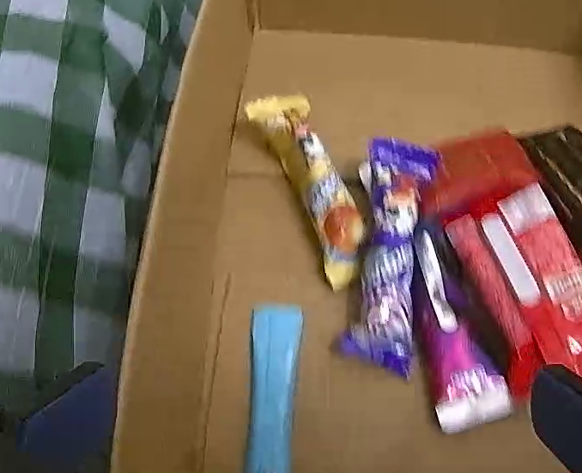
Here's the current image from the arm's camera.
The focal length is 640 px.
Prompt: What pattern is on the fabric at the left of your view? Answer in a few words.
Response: Green and white checks

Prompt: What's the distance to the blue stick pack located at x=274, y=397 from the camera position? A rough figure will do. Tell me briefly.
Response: 29 centimeters, roughly.

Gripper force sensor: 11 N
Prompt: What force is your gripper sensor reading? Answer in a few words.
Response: 11 N

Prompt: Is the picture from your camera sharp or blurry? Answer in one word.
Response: Blurry

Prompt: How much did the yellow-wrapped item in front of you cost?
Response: I can't tell its price from the photo.

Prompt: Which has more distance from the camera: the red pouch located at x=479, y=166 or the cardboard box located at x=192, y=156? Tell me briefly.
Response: The red pouch, it's more distant.

